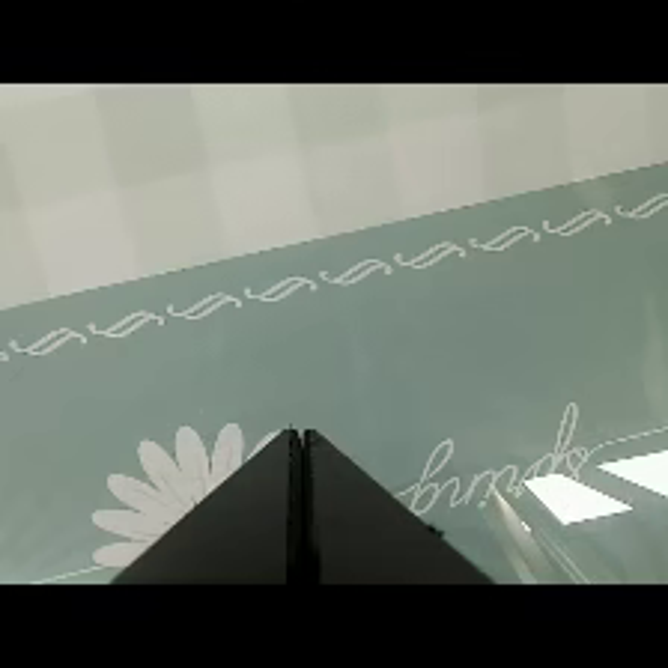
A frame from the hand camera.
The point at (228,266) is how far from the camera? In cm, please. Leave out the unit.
31.6
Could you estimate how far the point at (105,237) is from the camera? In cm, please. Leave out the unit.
30.6
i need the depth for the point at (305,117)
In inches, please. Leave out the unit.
12.0
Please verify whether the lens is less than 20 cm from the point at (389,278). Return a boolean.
False
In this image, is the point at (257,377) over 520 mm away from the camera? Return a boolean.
False
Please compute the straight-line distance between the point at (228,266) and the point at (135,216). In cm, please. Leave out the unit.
4.5
